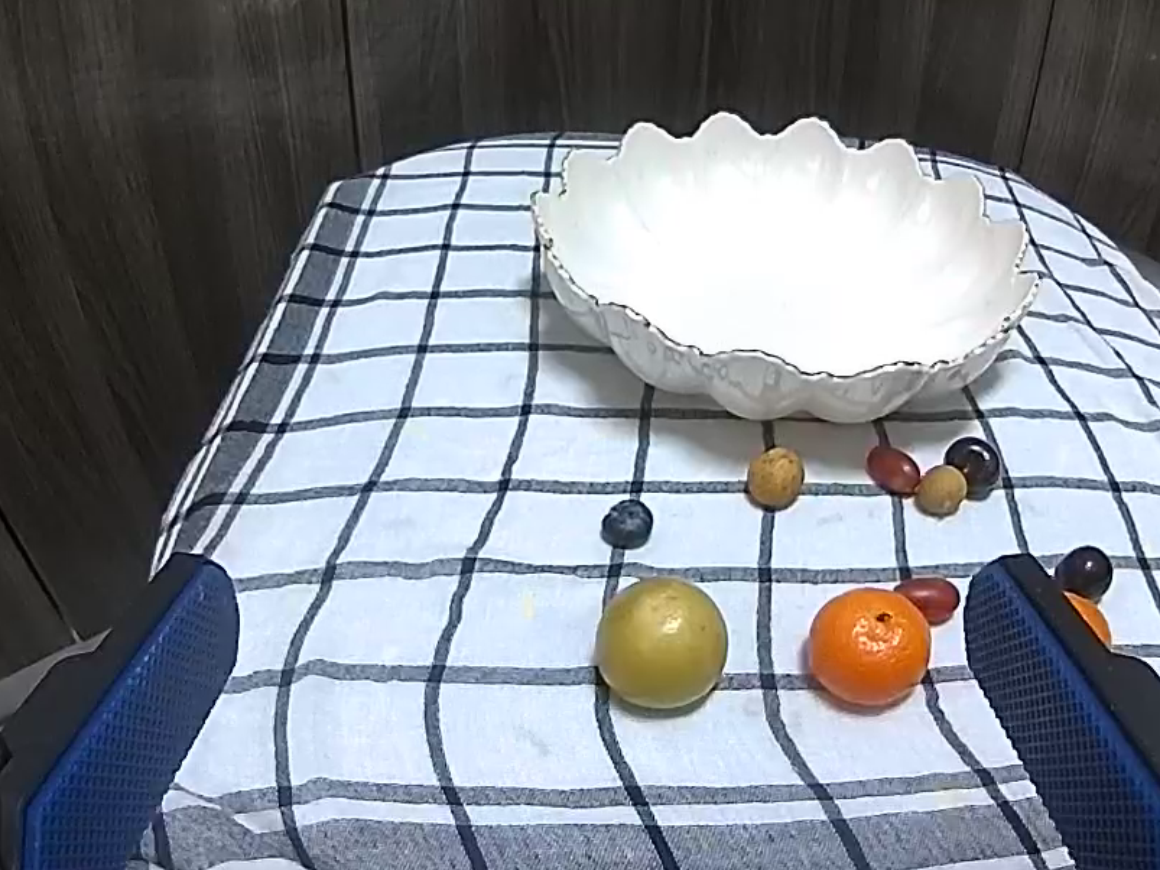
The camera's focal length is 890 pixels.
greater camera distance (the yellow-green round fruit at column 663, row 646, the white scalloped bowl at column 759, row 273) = white scalloped bowl
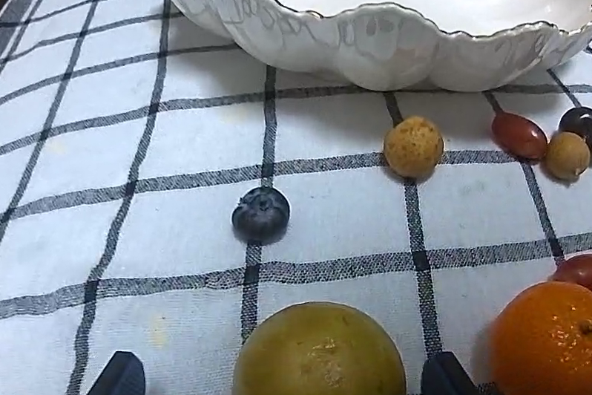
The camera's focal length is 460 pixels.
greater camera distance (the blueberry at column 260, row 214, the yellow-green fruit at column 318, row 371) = blueberry
